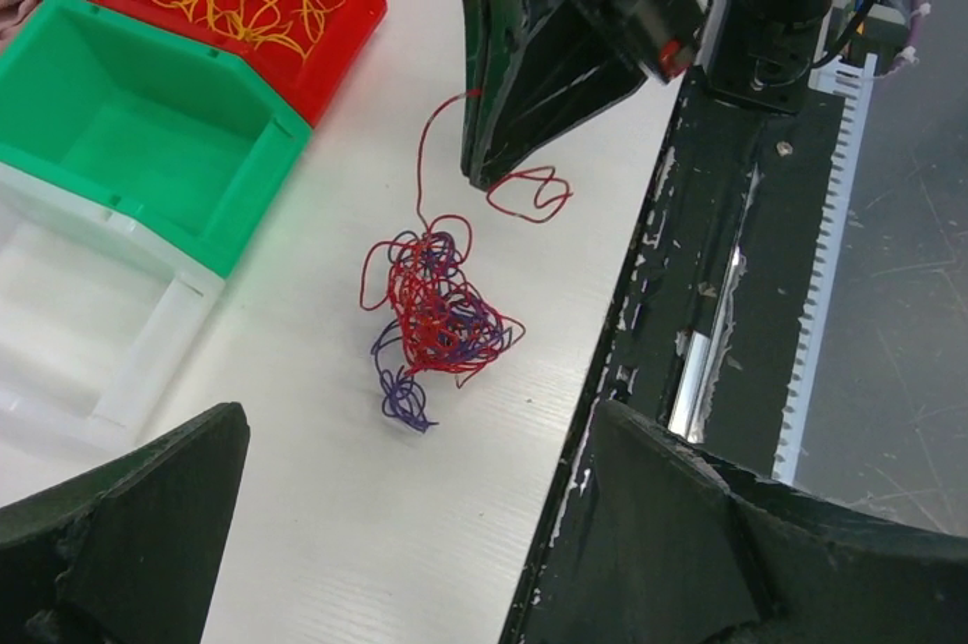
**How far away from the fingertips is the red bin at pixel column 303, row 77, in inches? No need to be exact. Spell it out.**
Thirteen inches

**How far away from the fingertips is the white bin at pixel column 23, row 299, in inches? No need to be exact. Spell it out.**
Fifteen inches

